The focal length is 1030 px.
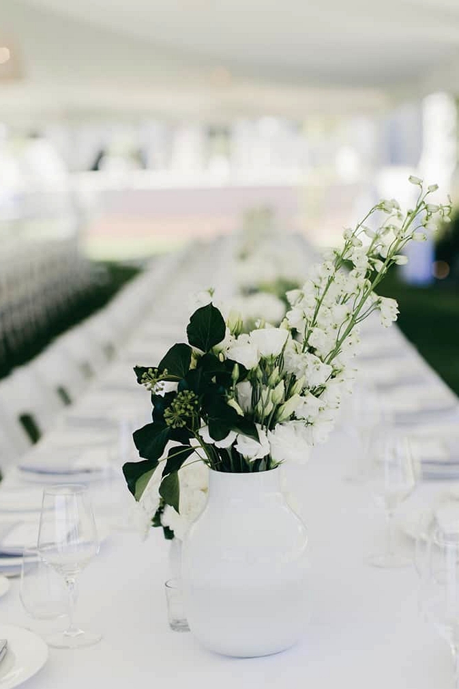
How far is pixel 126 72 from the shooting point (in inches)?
433

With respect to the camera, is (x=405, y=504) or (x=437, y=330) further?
(x=437, y=330)

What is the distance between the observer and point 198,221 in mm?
19391

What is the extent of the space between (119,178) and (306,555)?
18455mm

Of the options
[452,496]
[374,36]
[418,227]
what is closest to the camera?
[418,227]

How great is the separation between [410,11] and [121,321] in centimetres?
381

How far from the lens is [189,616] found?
1383mm

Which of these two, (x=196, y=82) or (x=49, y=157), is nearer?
(x=196, y=82)

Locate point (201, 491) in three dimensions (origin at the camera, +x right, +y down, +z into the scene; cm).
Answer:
(-4, 21, 146)

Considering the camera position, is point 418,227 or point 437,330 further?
point 437,330

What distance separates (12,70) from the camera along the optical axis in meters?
7.77

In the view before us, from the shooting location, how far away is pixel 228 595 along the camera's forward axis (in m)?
1.34

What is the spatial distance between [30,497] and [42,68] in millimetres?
8543

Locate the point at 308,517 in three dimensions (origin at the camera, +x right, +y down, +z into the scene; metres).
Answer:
(0.16, 0.35, 2.06)

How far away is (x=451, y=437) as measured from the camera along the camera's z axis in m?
2.57

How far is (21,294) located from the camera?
30.2 ft

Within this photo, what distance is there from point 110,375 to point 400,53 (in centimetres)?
718

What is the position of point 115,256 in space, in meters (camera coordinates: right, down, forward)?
(-1.82, -1.41, 16.42)

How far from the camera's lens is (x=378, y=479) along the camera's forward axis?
68.9 inches

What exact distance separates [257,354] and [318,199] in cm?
1799

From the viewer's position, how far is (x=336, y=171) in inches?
781

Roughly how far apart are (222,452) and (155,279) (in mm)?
5357

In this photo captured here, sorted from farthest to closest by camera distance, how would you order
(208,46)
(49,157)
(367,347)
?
(49,157), (208,46), (367,347)
